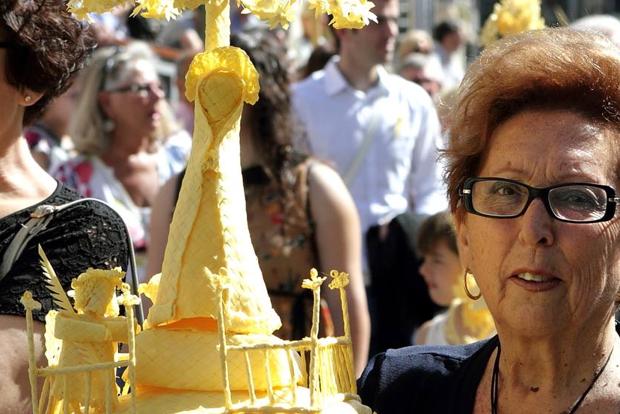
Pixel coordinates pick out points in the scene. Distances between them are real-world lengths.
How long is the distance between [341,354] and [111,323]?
0.35 metres

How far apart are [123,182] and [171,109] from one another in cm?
199

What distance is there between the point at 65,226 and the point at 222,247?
80 centimetres

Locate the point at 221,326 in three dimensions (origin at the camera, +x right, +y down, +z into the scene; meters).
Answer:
(-0.13, 0.17, 1.99)

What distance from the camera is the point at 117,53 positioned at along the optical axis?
5.97 metres

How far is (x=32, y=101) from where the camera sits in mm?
3018

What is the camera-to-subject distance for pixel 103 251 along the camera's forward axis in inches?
111

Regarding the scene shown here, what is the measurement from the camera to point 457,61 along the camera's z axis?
1379 centimetres

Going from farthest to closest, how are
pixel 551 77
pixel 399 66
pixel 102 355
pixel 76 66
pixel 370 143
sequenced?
1. pixel 399 66
2. pixel 370 143
3. pixel 76 66
4. pixel 551 77
5. pixel 102 355

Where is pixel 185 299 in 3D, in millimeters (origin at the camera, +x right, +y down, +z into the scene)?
(-187, 139, 2089)

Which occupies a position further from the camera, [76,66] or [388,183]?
[388,183]

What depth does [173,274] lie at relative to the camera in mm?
2104

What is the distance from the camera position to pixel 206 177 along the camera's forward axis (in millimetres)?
2116

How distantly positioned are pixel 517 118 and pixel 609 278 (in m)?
0.32

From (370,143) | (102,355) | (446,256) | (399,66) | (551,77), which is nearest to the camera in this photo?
(102,355)

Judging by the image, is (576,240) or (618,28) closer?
(576,240)

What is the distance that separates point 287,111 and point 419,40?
567cm

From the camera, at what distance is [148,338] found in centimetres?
210

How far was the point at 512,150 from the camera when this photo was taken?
2.42 m

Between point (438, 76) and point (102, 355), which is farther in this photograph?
point (438, 76)

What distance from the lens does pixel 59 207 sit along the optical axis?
2.83 metres

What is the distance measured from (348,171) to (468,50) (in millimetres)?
52194

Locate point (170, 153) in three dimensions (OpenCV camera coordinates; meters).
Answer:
(-0.63, -0.24, 6.36)
